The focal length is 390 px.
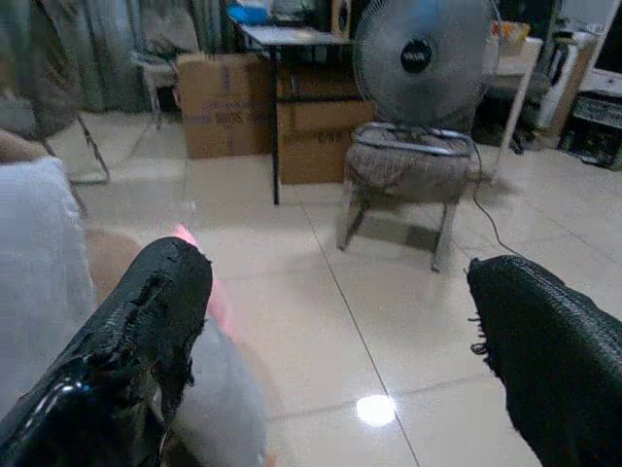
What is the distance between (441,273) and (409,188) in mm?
355

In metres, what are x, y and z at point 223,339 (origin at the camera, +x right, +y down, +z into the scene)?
(-0.169, 0.212, 0.776)

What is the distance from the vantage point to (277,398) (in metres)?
1.002

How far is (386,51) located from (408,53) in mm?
76

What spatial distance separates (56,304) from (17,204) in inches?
3.65

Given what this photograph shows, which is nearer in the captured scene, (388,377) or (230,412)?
(230,412)

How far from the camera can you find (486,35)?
1.186 meters

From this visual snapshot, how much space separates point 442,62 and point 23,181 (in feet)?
3.866

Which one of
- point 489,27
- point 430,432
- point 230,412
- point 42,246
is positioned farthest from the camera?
point 489,27

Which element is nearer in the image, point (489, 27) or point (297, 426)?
point (297, 426)

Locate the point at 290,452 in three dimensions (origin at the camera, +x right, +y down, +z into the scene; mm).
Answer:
(-43, 500, 892)

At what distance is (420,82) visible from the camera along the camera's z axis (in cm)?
122.6

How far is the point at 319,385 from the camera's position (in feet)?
3.383

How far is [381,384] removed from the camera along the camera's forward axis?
1.036 metres

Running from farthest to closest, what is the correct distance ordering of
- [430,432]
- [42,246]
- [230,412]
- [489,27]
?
[489,27], [430,432], [230,412], [42,246]

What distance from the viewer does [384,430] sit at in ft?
3.072

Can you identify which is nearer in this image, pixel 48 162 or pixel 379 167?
pixel 48 162

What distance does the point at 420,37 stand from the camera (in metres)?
1.190

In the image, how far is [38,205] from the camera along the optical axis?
34.5 centimetres

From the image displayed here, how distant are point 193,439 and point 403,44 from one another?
46.38 inches

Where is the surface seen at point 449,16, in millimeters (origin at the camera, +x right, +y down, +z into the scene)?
(414, -634, 1162)

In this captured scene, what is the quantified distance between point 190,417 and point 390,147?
1.008 metres

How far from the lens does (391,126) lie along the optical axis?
150.5 cm
